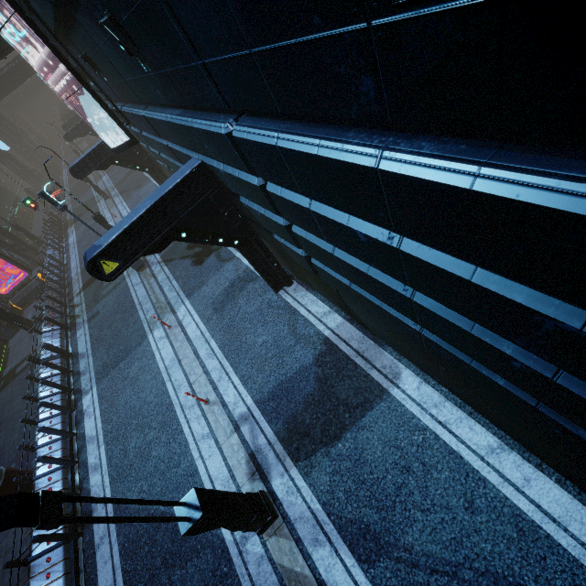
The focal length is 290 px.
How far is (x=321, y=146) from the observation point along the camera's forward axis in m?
2.71

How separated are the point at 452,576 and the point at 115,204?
1157 inches

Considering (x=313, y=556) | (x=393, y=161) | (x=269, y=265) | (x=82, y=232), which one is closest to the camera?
(x=393, y=161)

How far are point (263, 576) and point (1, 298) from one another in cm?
2612

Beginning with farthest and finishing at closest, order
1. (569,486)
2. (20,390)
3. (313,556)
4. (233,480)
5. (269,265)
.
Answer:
(20,390) → (269,265) → (233,480) → (313,556) → (569,486)

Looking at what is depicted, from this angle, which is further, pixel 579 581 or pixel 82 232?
pixel 82 232

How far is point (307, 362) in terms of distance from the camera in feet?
27.3

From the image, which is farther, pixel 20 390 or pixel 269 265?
pixel 20 390

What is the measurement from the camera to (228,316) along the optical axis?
10836mm

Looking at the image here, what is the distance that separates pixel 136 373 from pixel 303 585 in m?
8.83

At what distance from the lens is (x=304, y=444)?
709 centimetres

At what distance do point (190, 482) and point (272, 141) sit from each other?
853cm

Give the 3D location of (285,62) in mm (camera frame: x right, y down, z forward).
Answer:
(-66, -1956, 2488)

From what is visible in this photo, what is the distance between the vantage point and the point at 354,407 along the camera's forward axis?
23.1 ft

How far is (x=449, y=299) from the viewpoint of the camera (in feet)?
9.59

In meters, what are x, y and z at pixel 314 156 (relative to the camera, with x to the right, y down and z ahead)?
(0.21, -1.32, 2.83)

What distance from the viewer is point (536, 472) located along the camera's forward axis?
511 centimetres

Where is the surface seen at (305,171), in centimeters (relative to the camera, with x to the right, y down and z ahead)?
(14, -133, 322)

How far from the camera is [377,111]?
2123 mm

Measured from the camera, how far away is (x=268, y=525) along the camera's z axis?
6.33m

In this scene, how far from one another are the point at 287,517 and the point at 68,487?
782 cm

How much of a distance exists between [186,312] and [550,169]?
1214 centimetres

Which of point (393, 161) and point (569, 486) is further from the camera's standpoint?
point (569, 486)
